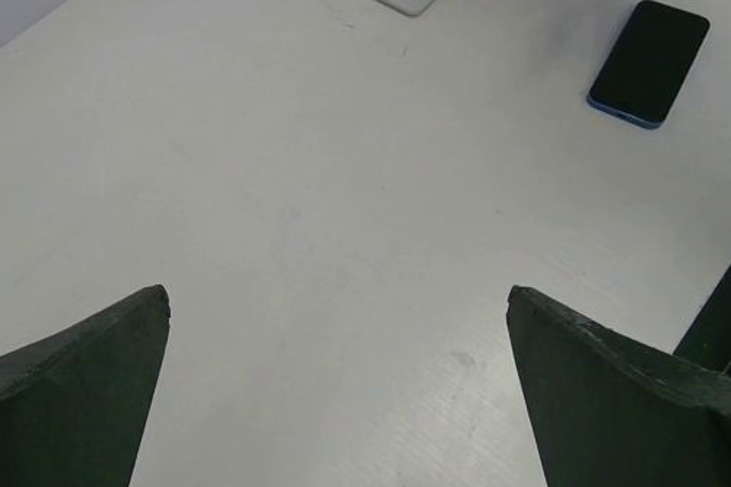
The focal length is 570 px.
Question: will need to grip the phone, how wide is it
A rough figure will do.
Answer: about 70 millimetres

